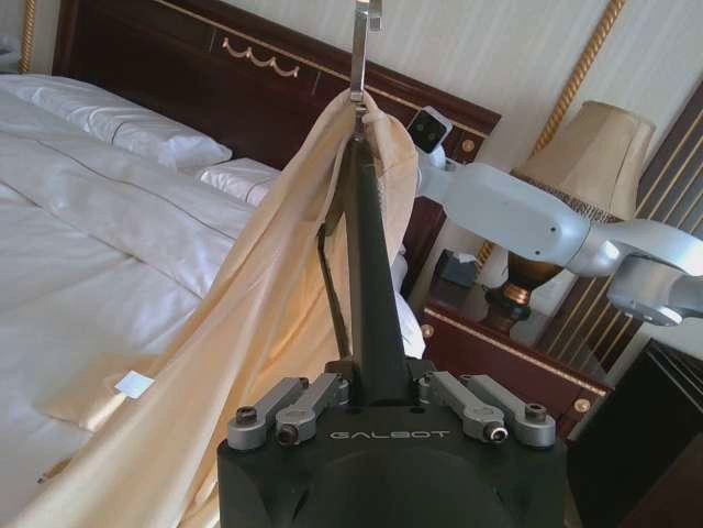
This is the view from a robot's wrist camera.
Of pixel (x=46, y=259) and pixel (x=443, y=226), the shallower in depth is pixel (x=46, y=259).
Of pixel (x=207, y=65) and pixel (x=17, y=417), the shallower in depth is pixel (x=17, y=417).
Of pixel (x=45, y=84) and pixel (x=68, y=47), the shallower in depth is pixel (x=45, y=84).
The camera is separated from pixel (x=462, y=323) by 134cm.
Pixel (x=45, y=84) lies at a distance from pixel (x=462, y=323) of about 178cm.
